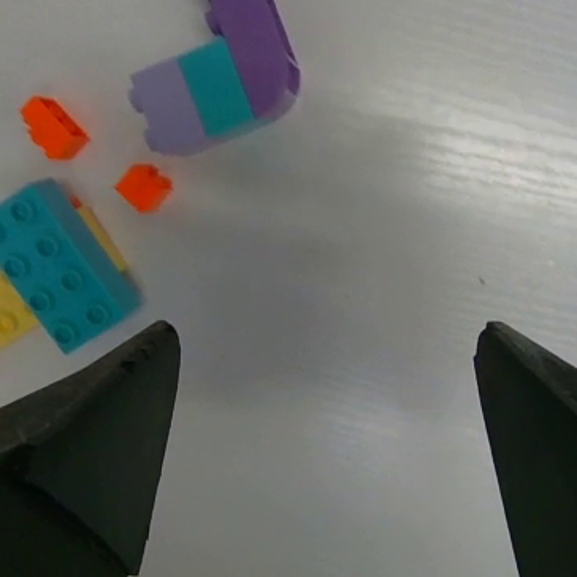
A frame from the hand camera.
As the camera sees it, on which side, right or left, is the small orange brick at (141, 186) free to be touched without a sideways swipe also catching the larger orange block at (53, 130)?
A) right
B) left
A)
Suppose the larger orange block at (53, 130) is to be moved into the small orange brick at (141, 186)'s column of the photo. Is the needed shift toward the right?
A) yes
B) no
A)
